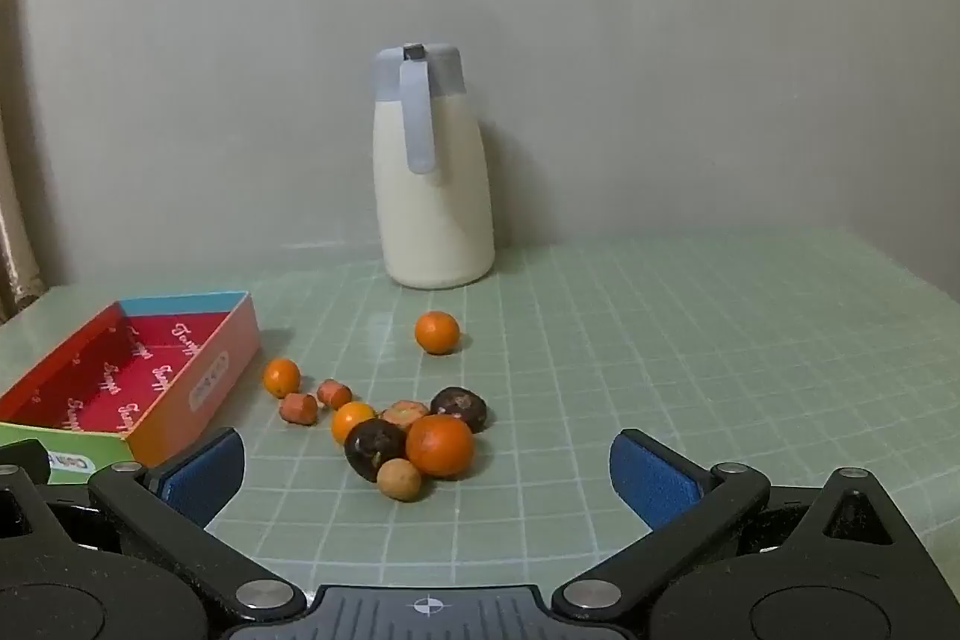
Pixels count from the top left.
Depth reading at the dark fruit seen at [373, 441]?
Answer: approximately 33.7 centimeters
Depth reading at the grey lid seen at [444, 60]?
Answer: approximately 54.6 centimeters
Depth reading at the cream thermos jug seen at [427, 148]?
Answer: approximately 51.8 centimeters
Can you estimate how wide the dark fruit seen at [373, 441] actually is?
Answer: approximately 3.8 centimeters
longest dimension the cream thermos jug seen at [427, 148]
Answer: approximately 26.3 centimeters
